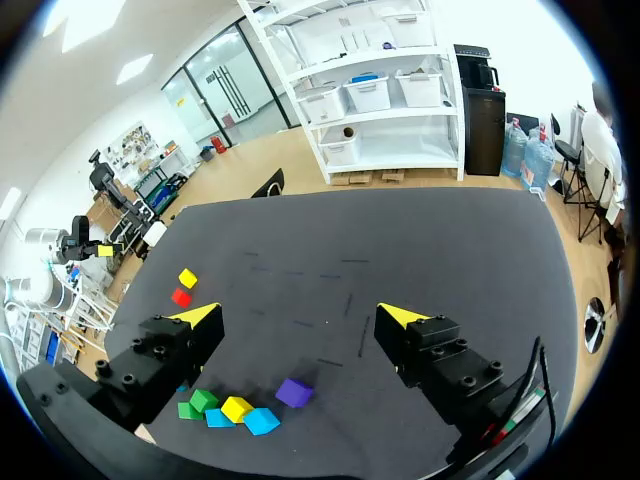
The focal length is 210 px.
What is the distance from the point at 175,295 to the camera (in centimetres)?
39.0

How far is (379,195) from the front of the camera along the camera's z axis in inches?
16.02

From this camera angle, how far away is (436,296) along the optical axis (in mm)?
234

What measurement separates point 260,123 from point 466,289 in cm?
422.6

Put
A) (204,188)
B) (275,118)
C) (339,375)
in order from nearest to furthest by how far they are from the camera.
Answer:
(339,375) → (204,188) → (275,118)

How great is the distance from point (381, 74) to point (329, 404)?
1.83 meters

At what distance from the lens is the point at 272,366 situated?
254mm

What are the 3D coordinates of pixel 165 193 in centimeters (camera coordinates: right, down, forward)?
(-290.1, -80.8, 363.4)

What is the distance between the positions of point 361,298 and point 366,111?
1335 millimetres

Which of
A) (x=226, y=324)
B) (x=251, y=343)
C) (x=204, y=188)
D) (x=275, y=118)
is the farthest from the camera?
(x=275, y=118)

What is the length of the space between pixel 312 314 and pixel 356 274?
8.9 centimetres

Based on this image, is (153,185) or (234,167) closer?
(234,167)

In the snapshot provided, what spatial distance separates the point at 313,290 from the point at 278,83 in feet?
11.83

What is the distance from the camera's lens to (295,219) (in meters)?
0.45

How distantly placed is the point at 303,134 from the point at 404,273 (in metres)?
3.09

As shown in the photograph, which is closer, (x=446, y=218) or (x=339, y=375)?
(x=339, y=375)

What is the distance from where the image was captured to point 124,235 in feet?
8.76

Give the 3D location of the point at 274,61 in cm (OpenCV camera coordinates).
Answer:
(-21.7, -119.8, 110.8)

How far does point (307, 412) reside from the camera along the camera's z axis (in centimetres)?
19.2

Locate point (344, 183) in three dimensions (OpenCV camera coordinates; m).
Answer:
(0.324, -0.409, 1.714)

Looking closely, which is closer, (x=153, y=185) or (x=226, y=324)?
(x=226, y=324)

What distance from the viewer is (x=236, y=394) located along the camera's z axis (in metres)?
0.23

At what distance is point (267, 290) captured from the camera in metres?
0.35
